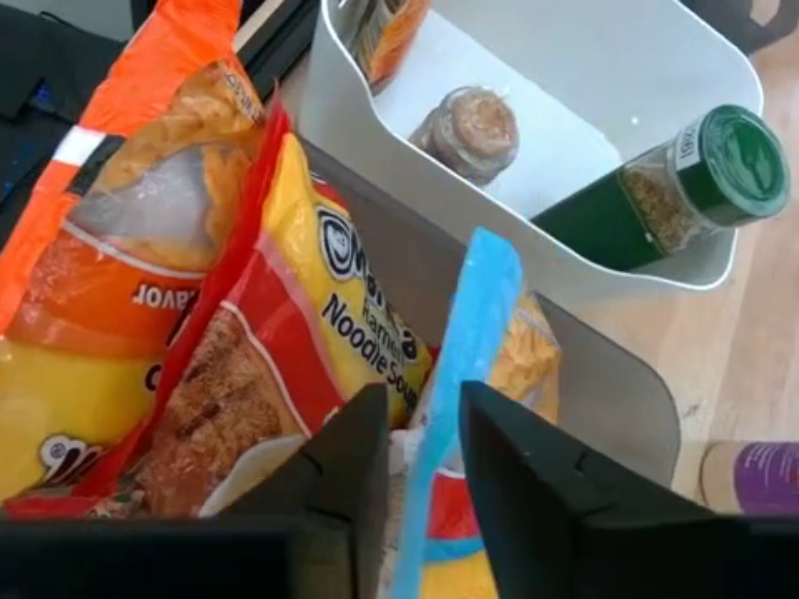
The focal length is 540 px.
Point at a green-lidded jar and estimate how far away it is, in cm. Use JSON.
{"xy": [706, 183], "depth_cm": 18.8}
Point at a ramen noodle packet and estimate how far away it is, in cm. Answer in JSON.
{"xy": [34, 393], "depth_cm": 9.5}
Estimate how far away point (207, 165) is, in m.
0.125
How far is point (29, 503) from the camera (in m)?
0.097
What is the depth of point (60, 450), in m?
0.099
